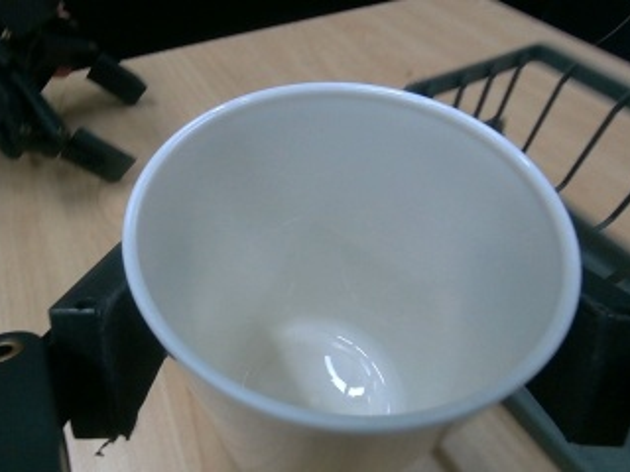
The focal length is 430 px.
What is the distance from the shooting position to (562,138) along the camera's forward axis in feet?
1.120

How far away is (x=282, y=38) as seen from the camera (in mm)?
429

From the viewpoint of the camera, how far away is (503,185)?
8.6 centimetres

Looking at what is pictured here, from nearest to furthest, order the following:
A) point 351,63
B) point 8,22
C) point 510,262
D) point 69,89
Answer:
point 510,262, point 8,22, point 69,89, point 351,63

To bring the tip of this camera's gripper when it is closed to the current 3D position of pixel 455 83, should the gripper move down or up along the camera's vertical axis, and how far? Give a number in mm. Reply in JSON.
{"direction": "up", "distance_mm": 74}

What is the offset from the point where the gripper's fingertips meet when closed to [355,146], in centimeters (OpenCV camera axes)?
(0.8, -2.7, -1.3)

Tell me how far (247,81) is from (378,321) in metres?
0.295

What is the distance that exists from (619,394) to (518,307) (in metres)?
0.019

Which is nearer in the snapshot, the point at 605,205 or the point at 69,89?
the point at 605,205

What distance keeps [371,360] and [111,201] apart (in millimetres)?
205

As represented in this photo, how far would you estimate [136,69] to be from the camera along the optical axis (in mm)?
380

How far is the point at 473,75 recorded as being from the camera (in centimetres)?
19.6

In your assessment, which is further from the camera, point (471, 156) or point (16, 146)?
point (16, 146)

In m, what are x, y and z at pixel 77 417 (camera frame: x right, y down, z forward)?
(-0.039, 0.030, 0.067)

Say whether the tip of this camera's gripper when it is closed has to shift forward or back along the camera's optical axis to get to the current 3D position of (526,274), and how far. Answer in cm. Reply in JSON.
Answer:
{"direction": "back", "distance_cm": 3.2}

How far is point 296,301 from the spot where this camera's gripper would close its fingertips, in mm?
35

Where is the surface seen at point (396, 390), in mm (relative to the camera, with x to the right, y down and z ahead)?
(25, 47, 133)

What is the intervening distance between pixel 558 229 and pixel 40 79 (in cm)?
32.7

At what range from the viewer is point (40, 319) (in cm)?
21.0

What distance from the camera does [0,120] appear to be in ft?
0.721

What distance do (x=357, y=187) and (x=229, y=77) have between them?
0.307 metres

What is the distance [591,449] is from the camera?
176mm

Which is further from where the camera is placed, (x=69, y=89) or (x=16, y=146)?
(x=69, y=89)

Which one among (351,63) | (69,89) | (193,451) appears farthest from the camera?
(351,63)

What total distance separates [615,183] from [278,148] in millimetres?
302

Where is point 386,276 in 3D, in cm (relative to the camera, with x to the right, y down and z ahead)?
(2.1, 1.2, 12.7)

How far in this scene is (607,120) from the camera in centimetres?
21.0
